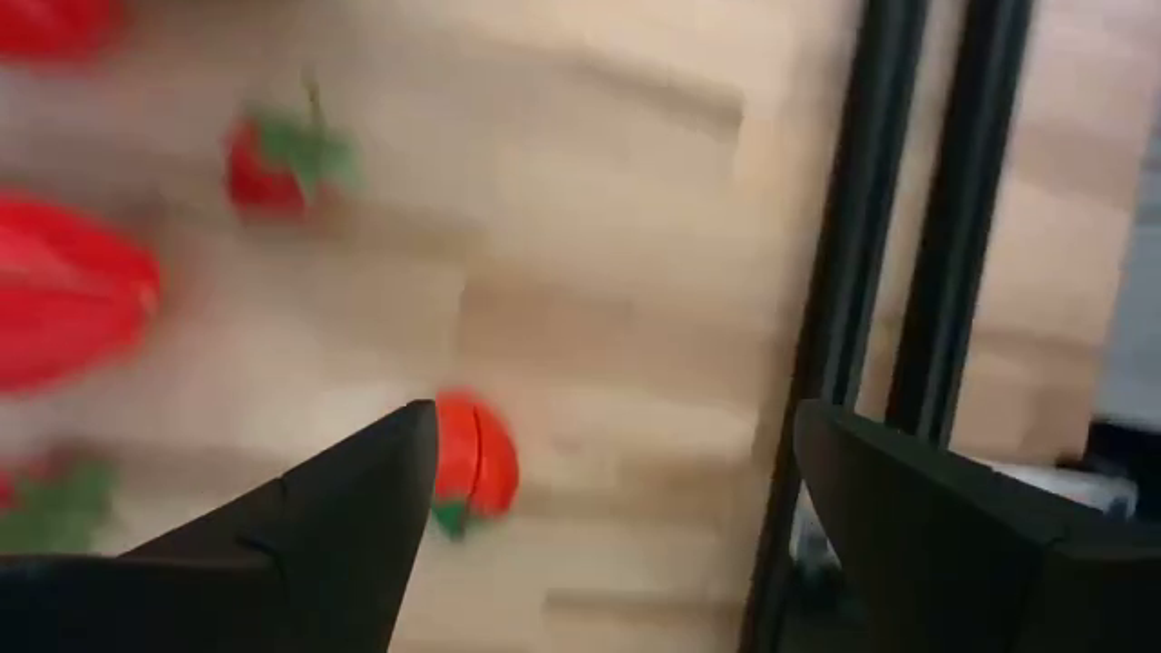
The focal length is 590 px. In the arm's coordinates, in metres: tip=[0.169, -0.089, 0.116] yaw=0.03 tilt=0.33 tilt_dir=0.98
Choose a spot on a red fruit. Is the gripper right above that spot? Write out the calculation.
Red fruit: at (55, 29)
Spot straight below the gripper: (539, 341)
Gap right in the picture ≈ -0.148 m
Gap up in the picture ≈ 0.098 m
Picture right, in the arm's axes = (cos(yaw), sin(yaw)) = (cos(0.03), sin(0.03)) = (1.000, 0.030)
Picture up, in the arm's axes = (-sin(yaw), cos(yaw)) = (-0.030, 1.000)
Move = gap right × picture right + gap up × picture up = -0.148 × (1.000, 0.030) + 0.098 × (-0.030, 1.000) = (-0.151, 0.094) m
Goal = tip + move = (0.169, -0.089) + (-0.151, 0.094) = (0.018, 0.005) m
Length of the move = √((-0.151)² + 0.094²) = 0.178 m
Lined up (within 0.02 m)? 0.178 ≥ 0.02, so no
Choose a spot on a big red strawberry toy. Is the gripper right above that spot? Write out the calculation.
Big red strawberry toy: at (292, 160)
Spot straight below the gripper: (539, 341)
Gap right in the picture ≈ -0.084 m
Gap up in the picture ≈ 0.064 m
Picture right, in the arm's axes = (cos(yaw), sin(yaw)) = (cos(0.03), sin(0.03)) = (1.000, 0.030)
Picture up, in the arm's axes = (-sin(yaw), cos(yaw)) = (-0.030, 1.000)
Move = gap right × picture right + gap up × picture up = -0.084 × (1.000, 0.030) + 0.064 × (-0.030, 1.000) = (-0.086, 0.061) m
Goal = tip + move = (0.169, -0.089) + (-0.086, 0.061) = (0.083, -0.028) m
Length of the move = √((-0.086)² + 0.061²) = 0.105 m
Lined up (within 0.02 m)? 0.105 ≥ 0.02, so no
